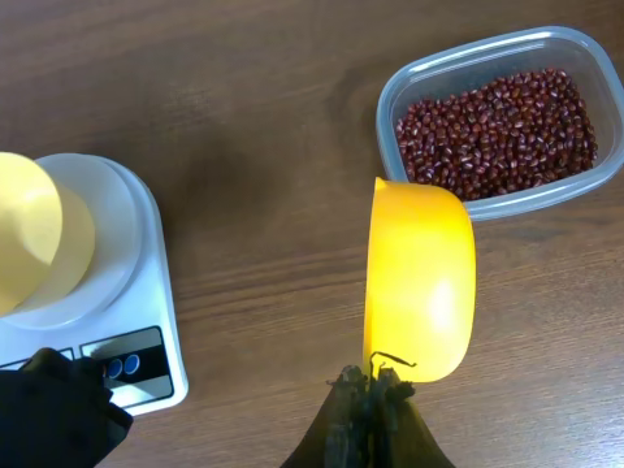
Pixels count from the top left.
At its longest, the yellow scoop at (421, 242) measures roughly 50mm.
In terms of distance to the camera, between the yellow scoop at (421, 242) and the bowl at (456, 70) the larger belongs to the bowl.
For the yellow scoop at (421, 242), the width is 26mm.
